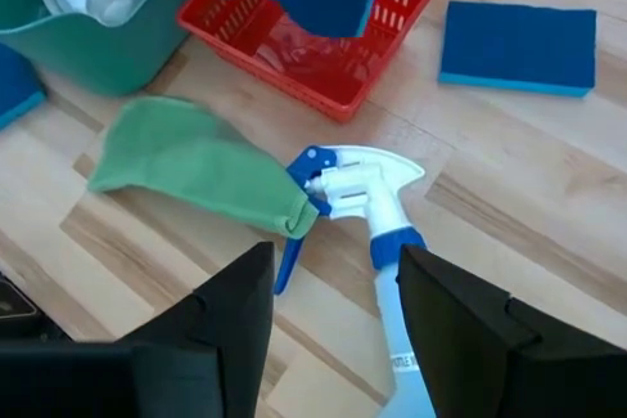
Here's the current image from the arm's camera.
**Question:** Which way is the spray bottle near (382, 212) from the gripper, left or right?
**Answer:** Right.

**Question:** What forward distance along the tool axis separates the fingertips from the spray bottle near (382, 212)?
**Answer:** 13.4cm.

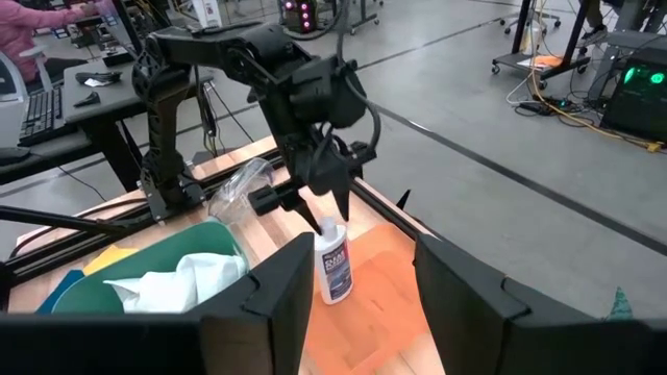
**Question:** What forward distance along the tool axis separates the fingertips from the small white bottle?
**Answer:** 35.3cm.

